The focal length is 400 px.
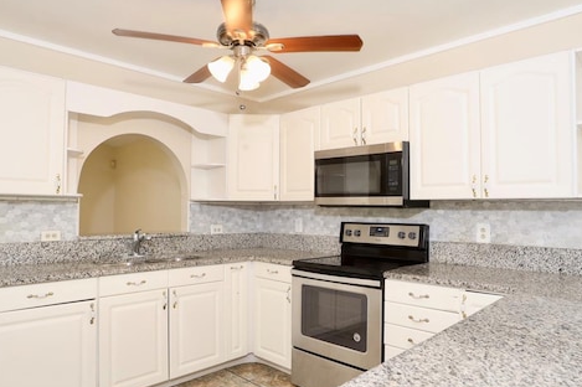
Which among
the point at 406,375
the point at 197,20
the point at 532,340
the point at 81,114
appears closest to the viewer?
the point at 406,375

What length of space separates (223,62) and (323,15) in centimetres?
76

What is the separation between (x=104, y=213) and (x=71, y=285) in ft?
16.2

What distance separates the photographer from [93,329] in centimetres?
237

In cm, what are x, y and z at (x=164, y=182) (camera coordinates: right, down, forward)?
(-172, -14, 557)

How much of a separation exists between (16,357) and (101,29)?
1969 mm

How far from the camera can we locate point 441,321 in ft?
6.63

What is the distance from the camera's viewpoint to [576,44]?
2203mm

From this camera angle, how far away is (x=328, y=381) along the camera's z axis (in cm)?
250

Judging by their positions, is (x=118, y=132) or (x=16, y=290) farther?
(x=118, y=132)

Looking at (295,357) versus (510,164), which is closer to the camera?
(510,164)

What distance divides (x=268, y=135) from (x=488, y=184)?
1809mm

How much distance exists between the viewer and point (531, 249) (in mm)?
2251

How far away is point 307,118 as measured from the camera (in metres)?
3.16

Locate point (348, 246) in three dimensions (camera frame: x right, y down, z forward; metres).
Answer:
(0.45, 0.42, 3.13)

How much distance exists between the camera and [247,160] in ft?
11.2

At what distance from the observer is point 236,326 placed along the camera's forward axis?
3.07 m

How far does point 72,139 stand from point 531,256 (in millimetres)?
3107

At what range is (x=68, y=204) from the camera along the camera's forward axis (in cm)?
285

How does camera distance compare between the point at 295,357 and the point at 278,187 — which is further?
the point at 278,187

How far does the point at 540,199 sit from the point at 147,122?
2.88m

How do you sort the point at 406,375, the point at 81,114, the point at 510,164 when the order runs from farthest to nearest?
the point at 81,114 > the point at 510,164 > the point at 406,375

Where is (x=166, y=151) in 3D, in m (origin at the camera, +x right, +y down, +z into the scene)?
(-1.07, -0.35, 3.54)
